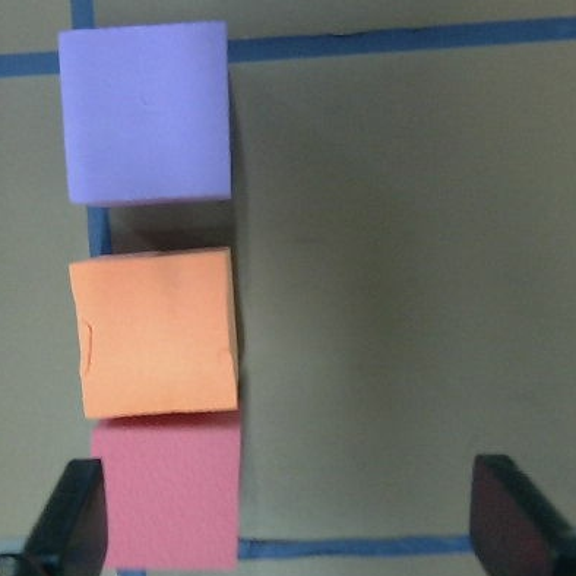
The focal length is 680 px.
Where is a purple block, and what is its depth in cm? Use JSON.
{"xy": [145, 88], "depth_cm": 24.4}
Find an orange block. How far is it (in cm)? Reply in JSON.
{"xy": [155, 312], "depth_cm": 26.1}
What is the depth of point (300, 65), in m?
0.303
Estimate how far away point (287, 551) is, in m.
0.339
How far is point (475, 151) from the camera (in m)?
0.308
